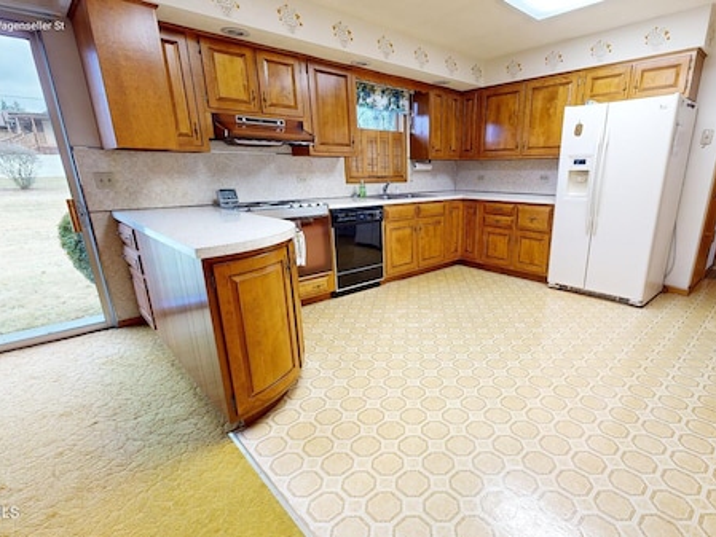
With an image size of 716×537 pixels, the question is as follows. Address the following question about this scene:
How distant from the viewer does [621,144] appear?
2789mm

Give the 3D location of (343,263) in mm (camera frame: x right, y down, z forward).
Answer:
(-100, -48, 3641)

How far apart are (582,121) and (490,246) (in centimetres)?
166

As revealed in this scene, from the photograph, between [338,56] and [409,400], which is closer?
[409,400]

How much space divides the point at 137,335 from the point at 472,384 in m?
2.61

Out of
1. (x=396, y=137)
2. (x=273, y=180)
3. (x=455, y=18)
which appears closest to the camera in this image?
(x=455, y=18)

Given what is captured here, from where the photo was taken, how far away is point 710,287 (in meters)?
3.26

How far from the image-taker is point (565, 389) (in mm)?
1917

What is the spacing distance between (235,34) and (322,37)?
66cm

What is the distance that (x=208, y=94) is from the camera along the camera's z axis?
3019 mm

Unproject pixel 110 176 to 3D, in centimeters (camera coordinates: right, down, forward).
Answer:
(-179, -69, 306)

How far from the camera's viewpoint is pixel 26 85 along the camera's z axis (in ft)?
9.38

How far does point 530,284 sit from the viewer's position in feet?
12.3

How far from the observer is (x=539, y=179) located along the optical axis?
423 cm

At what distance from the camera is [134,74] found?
8.56 feet

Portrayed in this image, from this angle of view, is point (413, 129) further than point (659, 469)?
Yes

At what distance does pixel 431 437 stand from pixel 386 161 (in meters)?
3.39

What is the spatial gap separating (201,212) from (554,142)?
353 centimetres

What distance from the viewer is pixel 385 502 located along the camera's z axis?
140cm

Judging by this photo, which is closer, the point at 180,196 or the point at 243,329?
the point at 243,329

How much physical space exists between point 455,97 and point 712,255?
3.80 m

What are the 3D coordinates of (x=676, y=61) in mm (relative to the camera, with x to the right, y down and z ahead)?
(2711, -1767, 2651)

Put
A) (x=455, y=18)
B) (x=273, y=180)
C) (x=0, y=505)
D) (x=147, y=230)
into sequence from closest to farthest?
(x=0, y=505)
(x=147, y=230)
(x=455, y=18)
(x=273, y=180)
